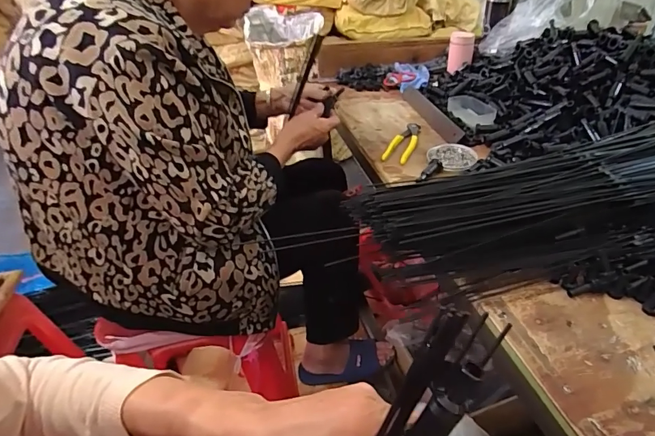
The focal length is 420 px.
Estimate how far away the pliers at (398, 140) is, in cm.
83.1
